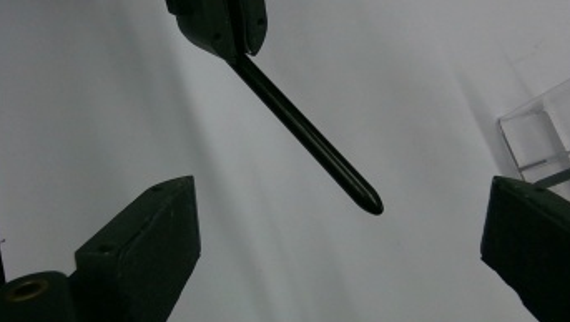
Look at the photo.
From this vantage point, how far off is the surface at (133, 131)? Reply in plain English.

The camera depth at the surface at (133, 131) is 8.0 in.

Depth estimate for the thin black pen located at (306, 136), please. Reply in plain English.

The thin black pen located at (306, 136) has a depth from the camera of 4.8 in.

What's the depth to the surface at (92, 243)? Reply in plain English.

The photo places the surface at (92, 243) at a depth of 2.6 in.

